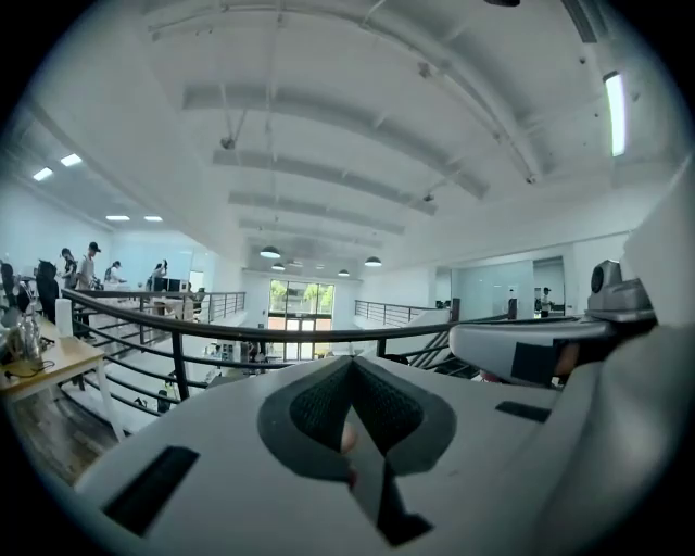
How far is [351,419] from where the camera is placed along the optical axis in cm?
54.7

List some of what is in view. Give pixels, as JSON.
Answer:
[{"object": "black railing", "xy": [216, 332]}]
